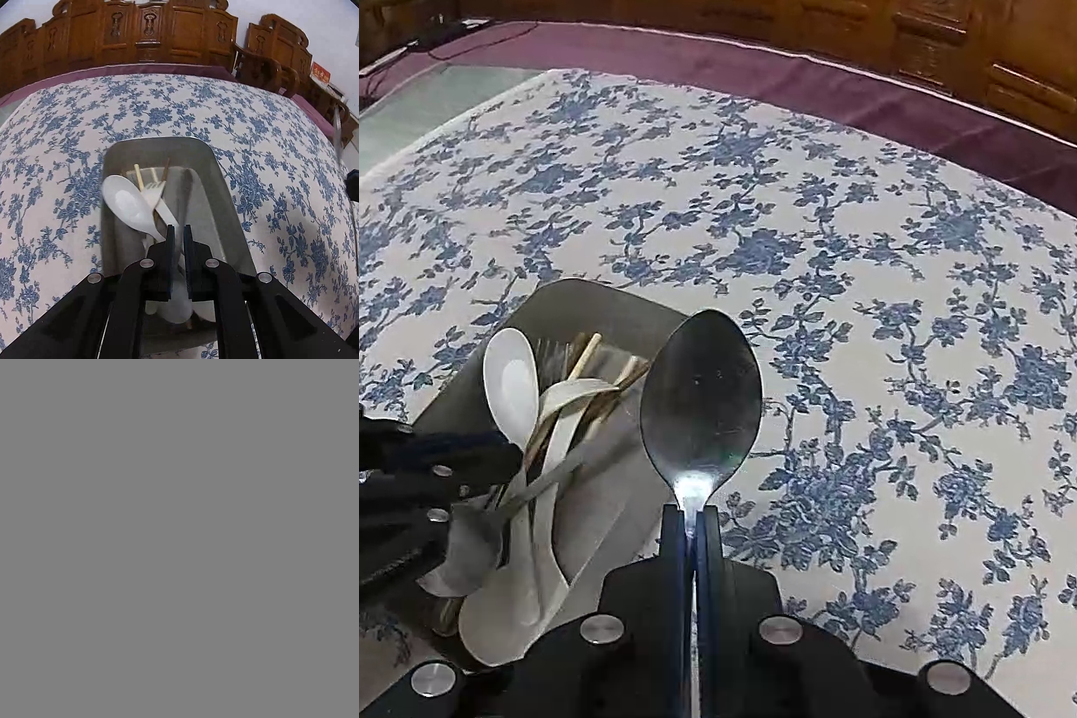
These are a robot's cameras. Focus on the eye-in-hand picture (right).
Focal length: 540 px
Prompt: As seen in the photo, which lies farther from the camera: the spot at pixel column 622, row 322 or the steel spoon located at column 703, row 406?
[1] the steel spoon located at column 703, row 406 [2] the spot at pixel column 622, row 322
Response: [2] the spot at pixel column 622, row 322

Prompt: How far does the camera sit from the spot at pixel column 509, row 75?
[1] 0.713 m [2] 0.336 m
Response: [1] 0.713 m

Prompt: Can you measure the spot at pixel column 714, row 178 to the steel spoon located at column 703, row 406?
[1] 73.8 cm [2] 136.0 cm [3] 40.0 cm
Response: [3] 40.0 cm

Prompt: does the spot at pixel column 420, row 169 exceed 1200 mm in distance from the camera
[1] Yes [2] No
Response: [2] No

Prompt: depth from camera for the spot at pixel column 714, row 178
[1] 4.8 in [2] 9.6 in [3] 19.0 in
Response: [3] 19.0 in

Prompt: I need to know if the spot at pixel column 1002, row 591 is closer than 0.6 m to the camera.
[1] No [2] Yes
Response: [2] Yes

